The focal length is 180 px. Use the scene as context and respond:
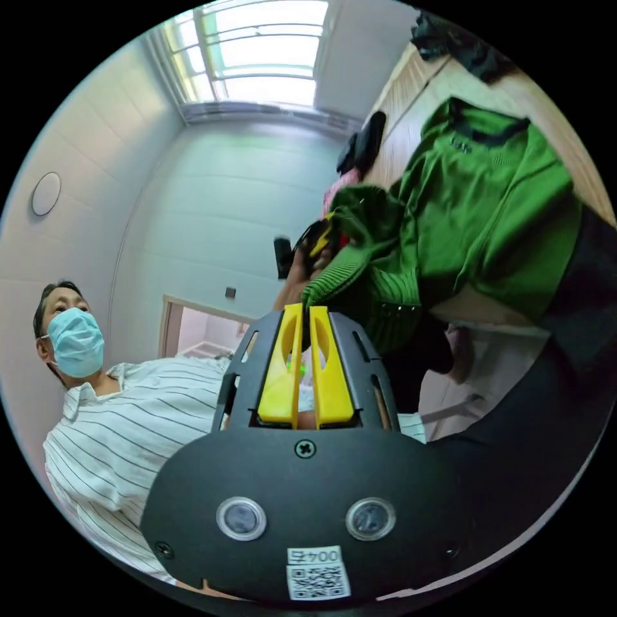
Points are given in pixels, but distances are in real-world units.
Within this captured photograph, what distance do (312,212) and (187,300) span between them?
1.829m

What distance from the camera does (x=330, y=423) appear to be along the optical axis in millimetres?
60

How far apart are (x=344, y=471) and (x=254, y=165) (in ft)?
8.981

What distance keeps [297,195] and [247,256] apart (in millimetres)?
951

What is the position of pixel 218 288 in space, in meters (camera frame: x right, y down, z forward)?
(-1.069, -0.300, 1.900)

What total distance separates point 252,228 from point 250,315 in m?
1.002

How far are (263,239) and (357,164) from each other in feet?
4.281

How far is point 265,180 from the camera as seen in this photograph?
6.008 feet

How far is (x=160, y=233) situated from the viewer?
69.01 inches

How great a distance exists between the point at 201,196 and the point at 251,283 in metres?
1.404

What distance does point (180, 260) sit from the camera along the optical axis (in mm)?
1825

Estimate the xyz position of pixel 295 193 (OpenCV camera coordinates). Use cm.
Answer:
(-18.1, -145.2, 188.5)

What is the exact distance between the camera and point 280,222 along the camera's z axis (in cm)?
189.5

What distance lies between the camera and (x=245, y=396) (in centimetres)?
6.5

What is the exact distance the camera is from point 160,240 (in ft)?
5.777

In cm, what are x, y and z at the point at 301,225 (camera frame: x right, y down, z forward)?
(-11.4, -102.4, 192.3)

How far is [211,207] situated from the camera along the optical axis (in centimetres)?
180.4

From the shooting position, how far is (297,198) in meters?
1.894
